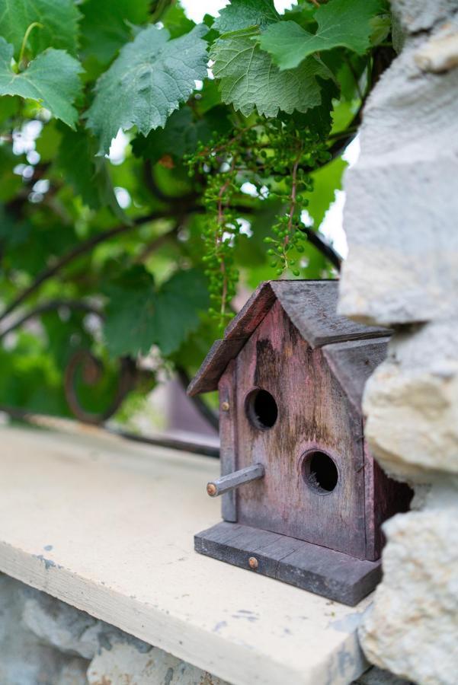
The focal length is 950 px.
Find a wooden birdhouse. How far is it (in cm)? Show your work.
Pixel: (298, 443)
Edges: (282, 281), (314, 591)
Size in the image = sqrt((314 - 282)**2 + (591 - 281)**2) = 312 px
True size ~ 19.9 cm
Distance = focal length * true size / size in the image = 950 * 19.9 / 312 = 60.6 cm
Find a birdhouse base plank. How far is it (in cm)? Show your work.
Pixel: (290, 561)
Edges: (196, 535), (376, 584)
Size in the image = sqrt((376 - 196)**2 + (584 - 535)**2) = 187 px
True size ~ 11.6 cm
Distance = focal length * true size / size in the image = 950 * 11.6 / 187 = 58.9 cm
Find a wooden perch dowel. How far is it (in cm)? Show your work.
Pixel: (235, 479)
Edges: (206, 491), (264, 468)
Size in the image = sqrt((264 - 206)**2 + (491 - 468)**2) = 62 px
True size ~ 4.0 cm
Distance = focal length * true size / size in the image = 950 * 4.0 / 62 = 61.3 cm
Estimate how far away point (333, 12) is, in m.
0.600
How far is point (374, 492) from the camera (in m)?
0.575
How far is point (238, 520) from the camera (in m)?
0.655
